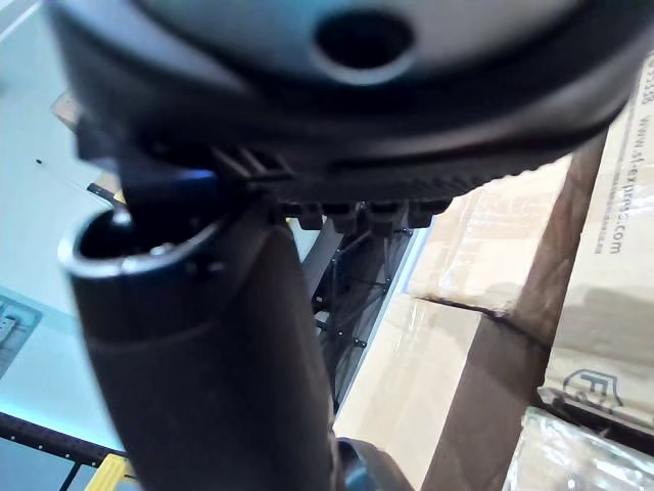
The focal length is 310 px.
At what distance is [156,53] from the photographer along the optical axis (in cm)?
4.6

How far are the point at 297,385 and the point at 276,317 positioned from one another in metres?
0.016

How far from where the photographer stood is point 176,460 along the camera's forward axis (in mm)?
56

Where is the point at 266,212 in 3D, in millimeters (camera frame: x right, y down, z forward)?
(-13, -8, 60)

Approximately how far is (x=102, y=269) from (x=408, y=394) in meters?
0.211

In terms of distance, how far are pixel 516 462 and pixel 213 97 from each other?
199 mm

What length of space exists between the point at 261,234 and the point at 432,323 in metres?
0.194

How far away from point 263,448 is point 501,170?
2.82 inches

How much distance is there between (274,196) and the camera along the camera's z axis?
0.210 ft

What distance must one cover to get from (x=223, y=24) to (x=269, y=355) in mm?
54

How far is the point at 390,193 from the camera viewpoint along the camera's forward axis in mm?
72

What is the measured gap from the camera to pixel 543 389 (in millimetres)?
160

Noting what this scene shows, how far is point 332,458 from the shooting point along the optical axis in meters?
0.082

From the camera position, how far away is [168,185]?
5.4 cm

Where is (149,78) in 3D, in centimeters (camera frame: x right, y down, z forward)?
(-2.8, -2.6, 4.7)

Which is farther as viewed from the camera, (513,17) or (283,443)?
(283,443)

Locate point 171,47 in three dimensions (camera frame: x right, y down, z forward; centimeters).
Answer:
(-2.4, -3.0, 4.6)

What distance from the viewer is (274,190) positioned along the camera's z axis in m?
0.063

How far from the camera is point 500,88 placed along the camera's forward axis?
0.161 ft
